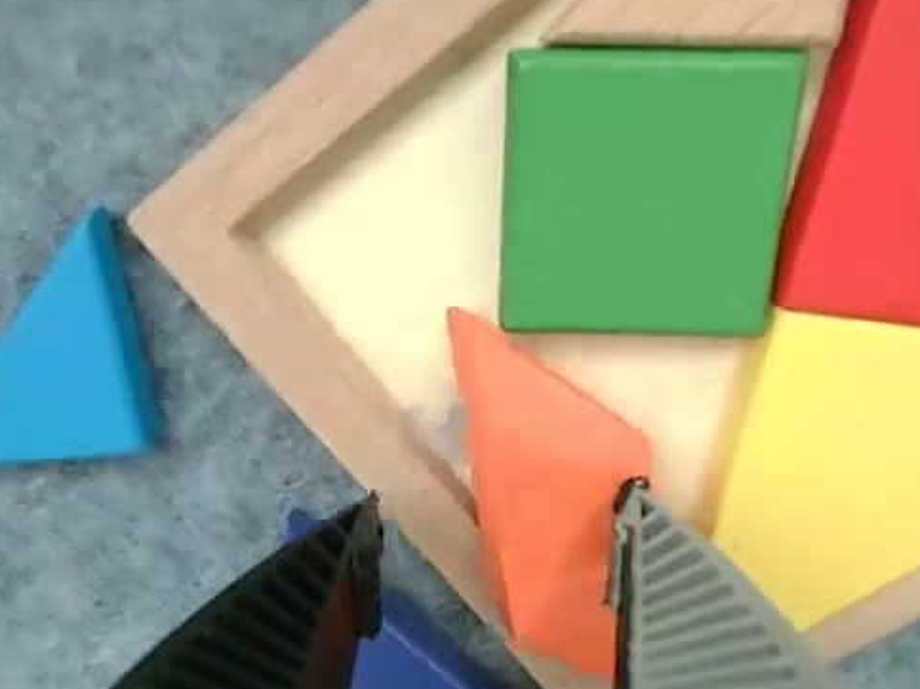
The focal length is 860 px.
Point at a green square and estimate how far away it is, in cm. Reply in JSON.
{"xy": [656, 187], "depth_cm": 10.6}
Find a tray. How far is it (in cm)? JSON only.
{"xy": [336, 109], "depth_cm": 10.5}
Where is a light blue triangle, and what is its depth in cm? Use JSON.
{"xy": [58, 370], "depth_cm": 11.9}
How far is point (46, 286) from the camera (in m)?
0.115
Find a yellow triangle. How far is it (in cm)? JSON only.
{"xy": [886, 457], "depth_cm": 12.2}
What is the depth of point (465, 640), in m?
0.147
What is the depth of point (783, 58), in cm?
10.0
